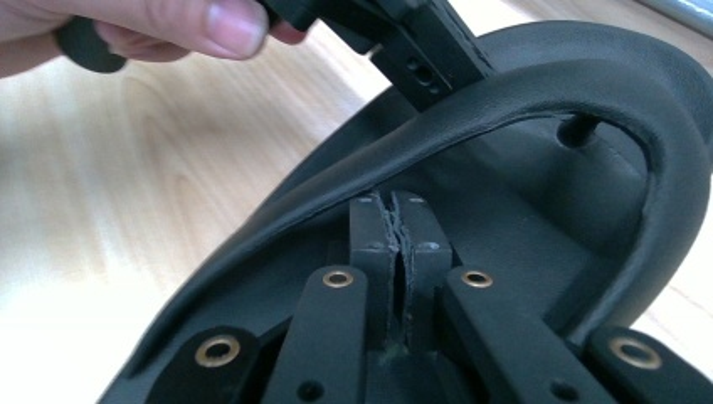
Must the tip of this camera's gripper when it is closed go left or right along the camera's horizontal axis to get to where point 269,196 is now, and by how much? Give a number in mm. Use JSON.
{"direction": "left", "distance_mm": 46}

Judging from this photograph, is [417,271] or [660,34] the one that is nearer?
[417,271]

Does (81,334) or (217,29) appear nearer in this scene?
(217,29)

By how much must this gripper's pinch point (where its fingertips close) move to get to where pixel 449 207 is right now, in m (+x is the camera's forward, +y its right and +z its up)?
(0.026, 0.027, 0.004)

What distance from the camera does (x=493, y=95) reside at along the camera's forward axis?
3.32 inches

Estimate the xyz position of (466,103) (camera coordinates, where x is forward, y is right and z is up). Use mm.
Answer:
(86, 26, 23)

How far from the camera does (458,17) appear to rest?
4.40 inches

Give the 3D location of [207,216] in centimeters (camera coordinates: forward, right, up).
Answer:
(16.7, -6.8, -0.7)

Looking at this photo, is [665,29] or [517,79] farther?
[665,29]

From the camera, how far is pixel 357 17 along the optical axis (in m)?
0.09

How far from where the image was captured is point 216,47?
0.10m

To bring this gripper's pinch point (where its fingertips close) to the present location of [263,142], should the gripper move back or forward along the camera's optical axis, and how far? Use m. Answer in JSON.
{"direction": "forward", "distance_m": 0.068}

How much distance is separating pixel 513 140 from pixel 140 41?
0.14 metres

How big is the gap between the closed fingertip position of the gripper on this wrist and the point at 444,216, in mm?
35

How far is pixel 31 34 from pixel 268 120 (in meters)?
0.09

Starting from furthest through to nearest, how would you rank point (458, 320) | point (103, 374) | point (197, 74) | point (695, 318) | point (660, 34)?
point (197, 74), point (660, 34), point (103, 374), point (695, 318), point (458, 320)

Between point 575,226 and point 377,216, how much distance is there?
0.08 metres

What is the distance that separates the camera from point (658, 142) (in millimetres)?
89

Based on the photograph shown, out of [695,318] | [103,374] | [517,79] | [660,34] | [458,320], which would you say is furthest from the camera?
[660,34]

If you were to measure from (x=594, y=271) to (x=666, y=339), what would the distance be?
0.117 ft

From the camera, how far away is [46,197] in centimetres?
18.7

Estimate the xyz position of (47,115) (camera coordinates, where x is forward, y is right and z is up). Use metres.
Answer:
(0.215, -0.182, 0.051)

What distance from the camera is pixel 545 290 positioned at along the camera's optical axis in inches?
4.47

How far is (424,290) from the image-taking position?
0.256 feet

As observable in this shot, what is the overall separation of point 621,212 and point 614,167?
1.8cm

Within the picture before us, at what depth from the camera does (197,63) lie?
0.700 ft

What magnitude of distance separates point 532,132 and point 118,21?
144mm
